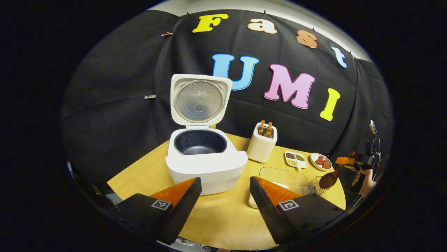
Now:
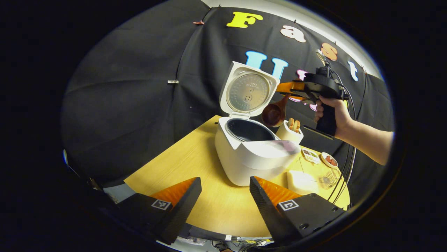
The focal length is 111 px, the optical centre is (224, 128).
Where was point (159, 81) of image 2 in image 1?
[136, 98]
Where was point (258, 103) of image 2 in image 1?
[214, 110]
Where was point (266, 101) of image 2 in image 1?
[222, 107]
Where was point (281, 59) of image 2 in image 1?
[250, 56]
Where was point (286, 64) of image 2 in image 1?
[256, 61]
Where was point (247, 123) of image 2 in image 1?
[203, 133]
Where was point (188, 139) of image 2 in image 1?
[154, 153]
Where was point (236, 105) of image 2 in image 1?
[190, 116]
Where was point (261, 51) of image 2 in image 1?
[228, 52]
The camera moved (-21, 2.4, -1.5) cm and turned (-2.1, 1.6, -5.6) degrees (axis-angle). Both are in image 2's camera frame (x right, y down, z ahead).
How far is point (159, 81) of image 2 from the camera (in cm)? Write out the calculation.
Match in image 1: (136, 98)
Lens distortion: too large to triangulate
Depth by eye ≈ 63.2 cm
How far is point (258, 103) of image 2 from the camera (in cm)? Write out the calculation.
Match in image 1: (214, 110)
Lens distortion: too large to triangulate
Depth by eye ≈ 49.8 cm
